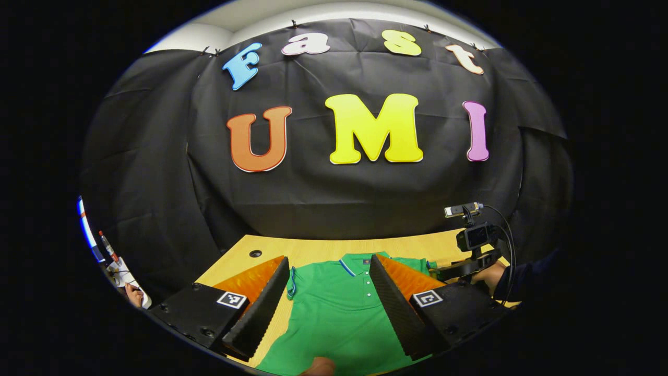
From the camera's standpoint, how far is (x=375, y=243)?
1.981 ft

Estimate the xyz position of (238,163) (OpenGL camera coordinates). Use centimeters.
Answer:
(-40.0, 13.2, -61.8)

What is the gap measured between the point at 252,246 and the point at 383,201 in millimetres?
561

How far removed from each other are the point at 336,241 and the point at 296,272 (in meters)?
0.231

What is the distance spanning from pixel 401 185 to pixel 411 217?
156 mm

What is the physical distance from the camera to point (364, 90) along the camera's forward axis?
1.676 ft

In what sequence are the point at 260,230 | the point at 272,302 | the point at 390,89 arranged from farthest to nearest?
the point at 260,230 > the point at 390,89 > the point at 272,302

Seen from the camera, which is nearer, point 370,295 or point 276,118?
point 370,295

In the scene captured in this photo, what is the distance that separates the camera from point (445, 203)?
0.546 m

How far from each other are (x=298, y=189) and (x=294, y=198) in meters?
0.041

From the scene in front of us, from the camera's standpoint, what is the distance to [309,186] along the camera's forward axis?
0.609 metres

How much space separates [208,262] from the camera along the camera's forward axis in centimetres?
64.1

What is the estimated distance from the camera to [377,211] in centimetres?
60.2

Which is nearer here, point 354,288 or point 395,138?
point 354,288

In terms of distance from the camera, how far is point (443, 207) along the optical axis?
0.553 m

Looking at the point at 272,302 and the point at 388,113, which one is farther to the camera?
the point at 388,113

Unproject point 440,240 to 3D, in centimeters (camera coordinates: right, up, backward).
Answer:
(42.4, -22.1, -52.9)

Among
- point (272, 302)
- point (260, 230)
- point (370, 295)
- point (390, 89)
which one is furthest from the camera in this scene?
point (260, 230)

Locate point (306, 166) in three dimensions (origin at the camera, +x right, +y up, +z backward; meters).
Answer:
(-0.094, 0.098, -0.592)

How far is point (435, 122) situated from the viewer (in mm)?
498

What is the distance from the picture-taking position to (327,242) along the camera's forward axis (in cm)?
64.2

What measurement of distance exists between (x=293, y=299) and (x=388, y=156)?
58.5 centimetres

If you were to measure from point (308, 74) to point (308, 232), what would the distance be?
0.754 meters
